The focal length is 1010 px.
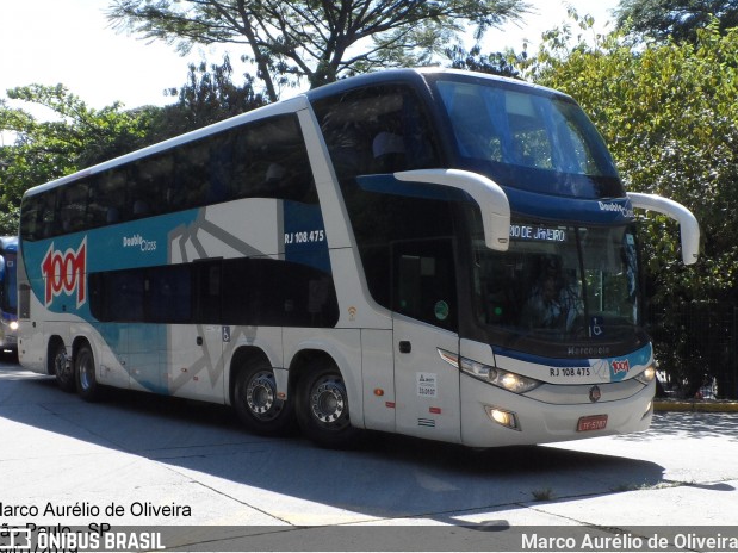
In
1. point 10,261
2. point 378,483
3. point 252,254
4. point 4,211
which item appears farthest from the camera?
point 4,211

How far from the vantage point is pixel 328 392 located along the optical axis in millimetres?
11403

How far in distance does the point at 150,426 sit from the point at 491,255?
643cm

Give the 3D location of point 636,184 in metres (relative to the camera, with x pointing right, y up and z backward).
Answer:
(4.90, 1.70, -18.63)

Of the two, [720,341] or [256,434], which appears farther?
[720,341]

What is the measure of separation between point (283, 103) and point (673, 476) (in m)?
6.17

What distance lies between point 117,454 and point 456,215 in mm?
4646

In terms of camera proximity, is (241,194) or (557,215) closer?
(557,215)

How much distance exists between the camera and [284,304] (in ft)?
39.6

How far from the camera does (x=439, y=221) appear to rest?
390 inches

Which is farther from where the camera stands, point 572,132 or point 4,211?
point 4,211

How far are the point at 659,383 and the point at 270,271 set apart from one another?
33.5 ft

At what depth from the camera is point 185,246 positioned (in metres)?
14.0

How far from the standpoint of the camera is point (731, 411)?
17.1 meters

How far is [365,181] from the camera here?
10767mm

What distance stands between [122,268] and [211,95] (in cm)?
1483

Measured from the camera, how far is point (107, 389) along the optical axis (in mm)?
17391

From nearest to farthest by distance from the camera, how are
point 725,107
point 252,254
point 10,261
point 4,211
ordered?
point 252,254
point 725,107
point 10,261
point 4,211

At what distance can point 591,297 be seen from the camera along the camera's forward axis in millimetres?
10155

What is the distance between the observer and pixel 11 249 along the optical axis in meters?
27.7

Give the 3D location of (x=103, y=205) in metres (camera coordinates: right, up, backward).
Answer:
(-4.38, 1.17, -16.71)

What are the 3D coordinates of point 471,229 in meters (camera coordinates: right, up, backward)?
(0.98, 0.45, -9.64)

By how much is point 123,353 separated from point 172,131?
15.4 meters
